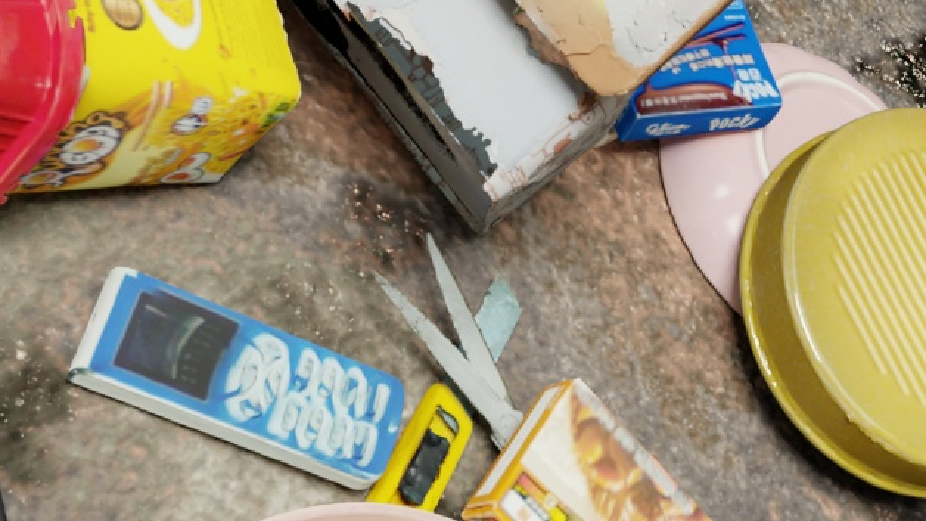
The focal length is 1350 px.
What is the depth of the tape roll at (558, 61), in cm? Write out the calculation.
Edges: (518, 7), (561, 152)
Real size ~ 7.7 cm
Apparent size = sqrt((561 - 518)**2 + (152 - 7)**2) = 151 px
Depth = focal length * real size / apparent size = 1350 * 7.7 / 151 = 68.8 cm
